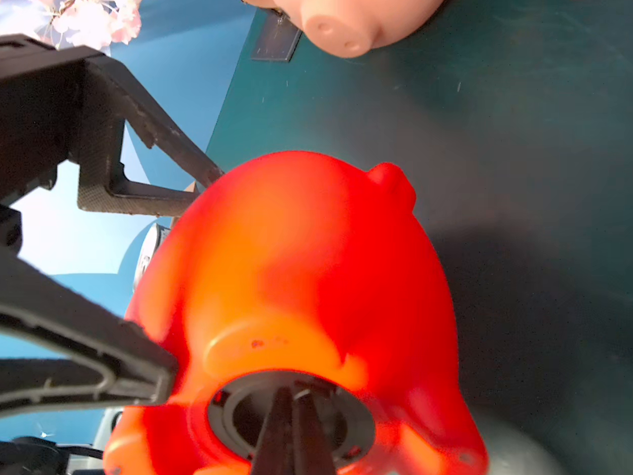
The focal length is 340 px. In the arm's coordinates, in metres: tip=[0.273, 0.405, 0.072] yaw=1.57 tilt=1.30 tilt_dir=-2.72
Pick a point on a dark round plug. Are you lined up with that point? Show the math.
Dark round plug: at (354, 424)
Going straight down, the gripper lands at: (284, 414)
Offset right in the picture ≈ 0.019 m
Offset up in the picture ≈ -0.004 m
Picture right, in the arm's axes = (cos(yaw), sin(yaw)) = (cos(1.57), sin(1.57)) = (0.001, 1.000)
Picture up, in the arm's axes = (-sin(yaw), cos(yaw)) = (-1.000, 0.001)
Move = offset right · picture right + offset up · picture up = 0.019 · (0.001, 1.000) + (-0.004) · (-1.000, 0.001) = (0.004, 0.019) m
New position = tip + move = (0.273, 0.405) + (0.004, 0.019) = (0.277, 0.424) m
Distance to move = √(0.004² + 0.019²) = 0.019 m
Lined up (within 0.02 m)? 0.019 < 0.02, so yes
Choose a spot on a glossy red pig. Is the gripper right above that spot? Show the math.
Glossy red pig: at (302, 291)
Going straight down, the gripper lands at: (284, 414)
Offset right in the picture ≈ 0.035 m
Offset up in the picture ≈ 0.016 m
Picture right, in the arm's axes = (cos(yaw), sin(yaw)) = (cos(1.57), sin(1.57)) = (0.001, 1.000)
Picture up, in the arm's axes = (-sin(yaw), cos(yaw)) = (-1.000, 0.001)
Move = offset right · picture right + offset up · picture up = 0.035 · (0.001, 1.000) + 0.016 · (-1.000, 0.001) = (-0.016, 0.035) m
New position = tip + move = (0.273, 0.405) + (-0.016, 0.035) = (0.257, 0.440) m
Distance to move = √((-0.016)² + 0.035²) = 0.038 m
Lined up (within 0.02 m)? 0.038 ≥ 0.02, so no
